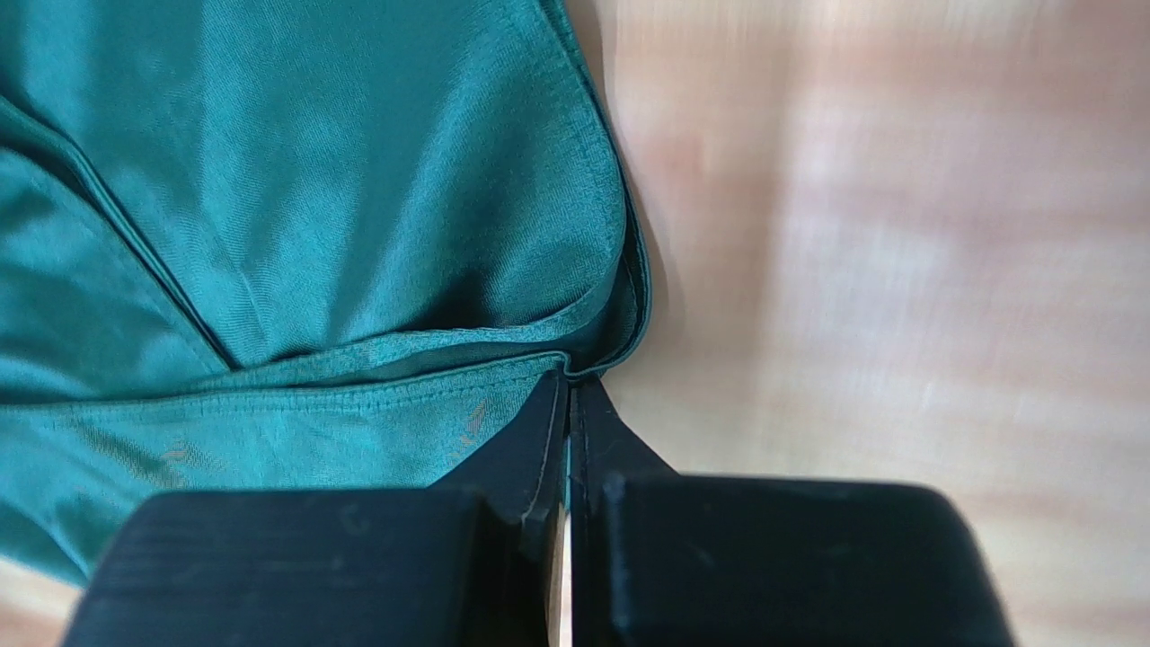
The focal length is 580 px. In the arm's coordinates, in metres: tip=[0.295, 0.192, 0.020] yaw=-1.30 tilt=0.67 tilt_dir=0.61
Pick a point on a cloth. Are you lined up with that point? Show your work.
Cloth: at (321, 243)
Going straight down, the gripper lands at: (571, 380)
Gap right in the picture ≈ -0.071 m
Gap up in the picture ≈ 0.035 m
Picture right, in the arm's axes = (cos(yaw), sin(yaw)) = (cos(-1.30), sin(-1.30)) = (0.267, -0.964)
Picture up, in the arm's axes = (-sin(yaw), cos(yaw)) = (0.964, 0.267)
Move = gap right × picture right + gap up × picture up = -0.071 × (0.267, -0.964) + 0.035 × (0.964, 0.267) = (0.015, 0.078) m
New position = tip + move = (0.295, 0.192) + (0.015, 0.078) = (0.310, 0.270) m
Distance to move = √(0.015² + 0.078²) = 0.079 m
Lined up (within 0.02 m)? 0.079 ≥ 0.02, so no
